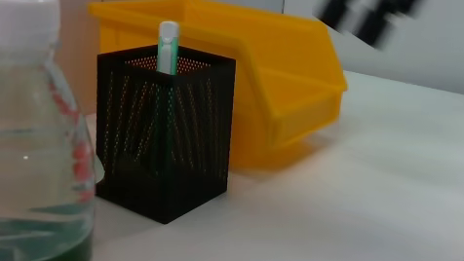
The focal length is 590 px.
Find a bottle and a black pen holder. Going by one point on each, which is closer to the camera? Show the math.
Bottle: pixel (46, 150), depth ≈ 22.3 cm
Black pen holder: pixel (163, 124), depth ≈ 40.3 cm
Comparison: 22.3 < 40.3
Closer: bottle
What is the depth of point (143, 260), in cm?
37.5
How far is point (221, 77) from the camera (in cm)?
43.9
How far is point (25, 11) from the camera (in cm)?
21.2
